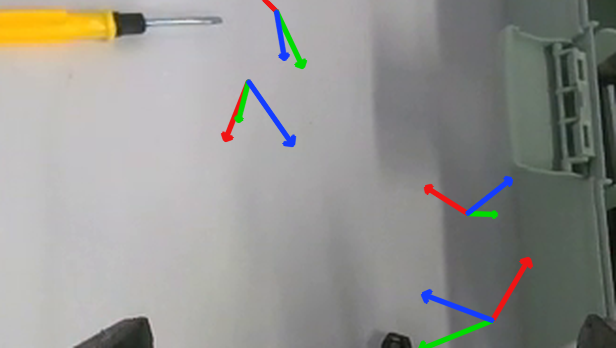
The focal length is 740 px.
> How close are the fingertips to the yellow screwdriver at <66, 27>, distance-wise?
0.352 metres
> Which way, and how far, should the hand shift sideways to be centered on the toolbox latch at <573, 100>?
0.126 metres right
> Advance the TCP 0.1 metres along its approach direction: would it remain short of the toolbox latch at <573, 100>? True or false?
true
